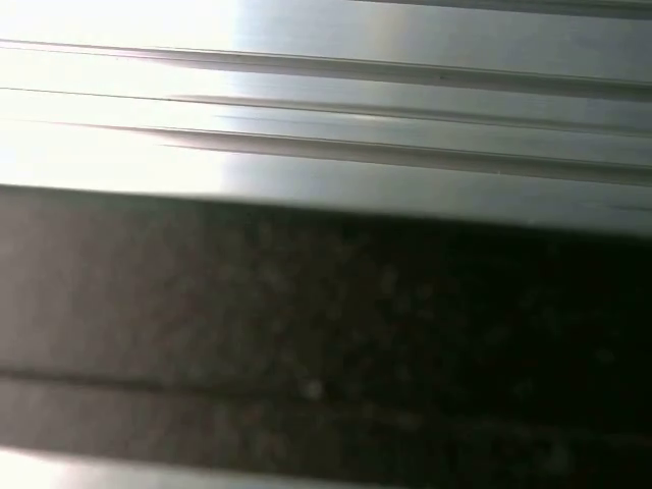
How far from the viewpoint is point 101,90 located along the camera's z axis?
19.2 centimetres

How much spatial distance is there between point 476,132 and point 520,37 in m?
0.047

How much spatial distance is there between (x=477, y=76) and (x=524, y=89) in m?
0.022

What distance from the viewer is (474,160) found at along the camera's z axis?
182 mm

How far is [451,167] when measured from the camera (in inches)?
7.23

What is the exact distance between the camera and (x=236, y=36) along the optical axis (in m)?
0.188

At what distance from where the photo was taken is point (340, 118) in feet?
0.619

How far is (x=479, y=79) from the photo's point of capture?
0.601 ft

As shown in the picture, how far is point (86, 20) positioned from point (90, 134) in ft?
0.176

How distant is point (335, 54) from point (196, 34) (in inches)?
2.62

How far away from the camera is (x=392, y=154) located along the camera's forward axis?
0.610 feet

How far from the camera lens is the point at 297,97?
19.0cm

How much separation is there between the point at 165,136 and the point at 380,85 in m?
0.105

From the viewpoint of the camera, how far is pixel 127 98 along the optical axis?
192mm

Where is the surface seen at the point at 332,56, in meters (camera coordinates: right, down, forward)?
(0.003, -0.090, 0.187)

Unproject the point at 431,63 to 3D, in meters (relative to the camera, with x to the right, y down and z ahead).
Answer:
(0.049, -0.086, 0.185)

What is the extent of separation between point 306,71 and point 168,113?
6.9 centimetres

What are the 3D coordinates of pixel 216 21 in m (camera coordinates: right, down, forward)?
(-0.052, -0.107, 0.188)
